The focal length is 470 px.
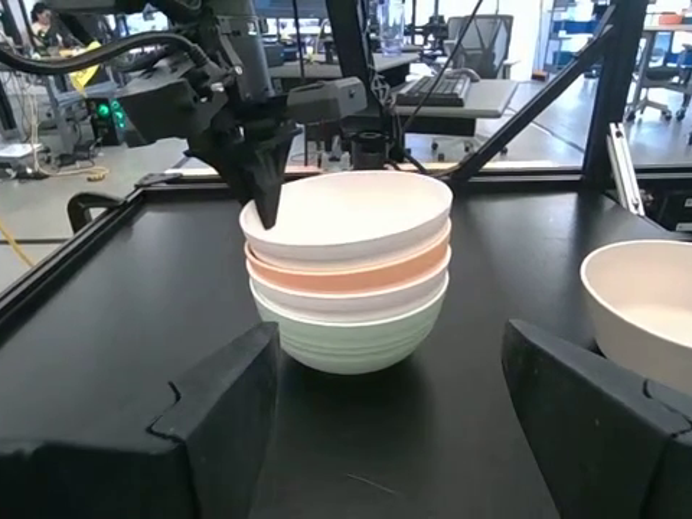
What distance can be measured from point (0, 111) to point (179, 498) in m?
4.293

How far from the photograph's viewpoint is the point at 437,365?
1.222 ft

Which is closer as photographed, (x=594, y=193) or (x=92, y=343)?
(x=92, y=343)

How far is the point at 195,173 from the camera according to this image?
2.562 ft

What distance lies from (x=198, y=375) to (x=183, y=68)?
255 mm

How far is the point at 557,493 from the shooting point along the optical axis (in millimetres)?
83

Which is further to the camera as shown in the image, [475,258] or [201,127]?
[475,258]

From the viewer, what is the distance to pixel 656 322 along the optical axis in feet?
1.305

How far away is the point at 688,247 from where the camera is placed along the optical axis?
1.294 feet

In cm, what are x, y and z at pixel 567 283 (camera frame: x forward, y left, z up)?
(48.0, -22.9, -2.5)

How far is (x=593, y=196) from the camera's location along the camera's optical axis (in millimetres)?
707

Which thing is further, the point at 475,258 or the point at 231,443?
the point at 475,258

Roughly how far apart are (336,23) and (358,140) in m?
0.191

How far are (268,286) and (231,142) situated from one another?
0.341 feet

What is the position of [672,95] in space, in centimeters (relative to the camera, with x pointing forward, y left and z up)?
(405.2, -287.6, 144.1)

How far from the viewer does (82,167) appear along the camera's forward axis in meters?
3.493

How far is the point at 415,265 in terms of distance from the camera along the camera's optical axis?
11.02 inches

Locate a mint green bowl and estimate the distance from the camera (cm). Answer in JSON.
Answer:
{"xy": [348, 343], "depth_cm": 29.3}
